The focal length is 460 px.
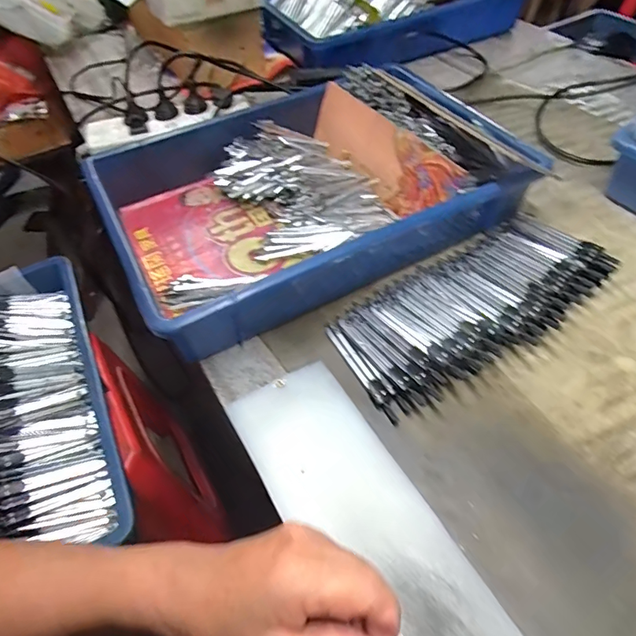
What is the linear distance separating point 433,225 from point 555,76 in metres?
0.46

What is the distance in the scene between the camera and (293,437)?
1.176 feet

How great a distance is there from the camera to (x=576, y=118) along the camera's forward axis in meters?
0.61

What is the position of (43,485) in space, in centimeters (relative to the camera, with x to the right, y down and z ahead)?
(-27.4, 16.8, 45.7)

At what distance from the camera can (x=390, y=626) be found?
0.21 m

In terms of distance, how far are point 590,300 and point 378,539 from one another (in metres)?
0.31

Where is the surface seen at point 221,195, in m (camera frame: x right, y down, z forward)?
(-0.117, -0.148, 0.555)

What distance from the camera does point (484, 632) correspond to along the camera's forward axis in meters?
0.28

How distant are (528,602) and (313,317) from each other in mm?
276

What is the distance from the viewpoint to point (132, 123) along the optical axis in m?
0.58

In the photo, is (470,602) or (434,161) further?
(434,161)

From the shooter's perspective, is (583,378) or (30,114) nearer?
(583,378)

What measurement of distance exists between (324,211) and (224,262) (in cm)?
12.3

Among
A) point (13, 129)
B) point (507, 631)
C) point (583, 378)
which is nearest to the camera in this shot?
point (507, 631)

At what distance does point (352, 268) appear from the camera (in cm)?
43.7

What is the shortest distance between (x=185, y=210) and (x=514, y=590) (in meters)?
0.49

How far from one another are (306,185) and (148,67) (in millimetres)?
460

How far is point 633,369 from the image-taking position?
15.66 inches

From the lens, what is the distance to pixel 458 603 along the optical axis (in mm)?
288

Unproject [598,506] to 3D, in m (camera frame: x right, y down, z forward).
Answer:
(0.200, 0.135, 0.327)

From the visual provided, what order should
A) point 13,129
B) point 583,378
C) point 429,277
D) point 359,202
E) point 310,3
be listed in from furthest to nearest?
point 13,129
point 310,3
point 359,202
point 429,277
point 583,378

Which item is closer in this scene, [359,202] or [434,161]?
[434,161]

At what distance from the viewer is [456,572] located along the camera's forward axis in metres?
0.30
